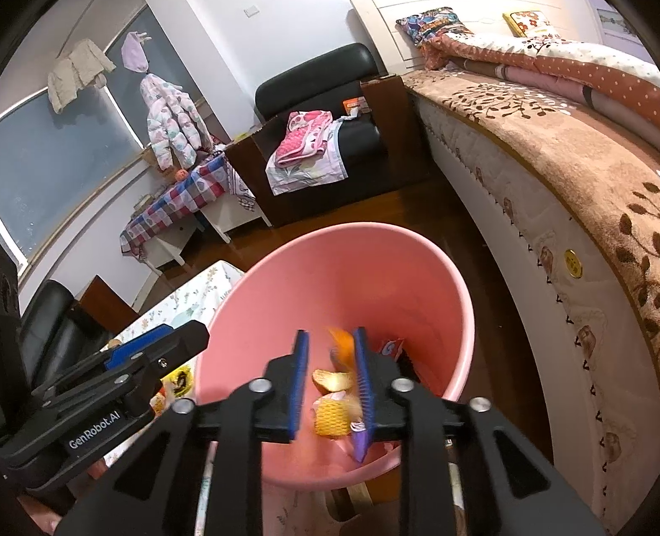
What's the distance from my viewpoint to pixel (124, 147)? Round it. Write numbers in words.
one hundred sixty-four centimetres
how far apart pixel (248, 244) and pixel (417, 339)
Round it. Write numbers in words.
one hundred thirty-eight centimetres
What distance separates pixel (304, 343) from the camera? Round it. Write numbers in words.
eleven centimetres
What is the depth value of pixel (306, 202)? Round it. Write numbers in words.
one hundred thirty centimetres
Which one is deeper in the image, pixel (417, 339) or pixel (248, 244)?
pixel (248, 244)
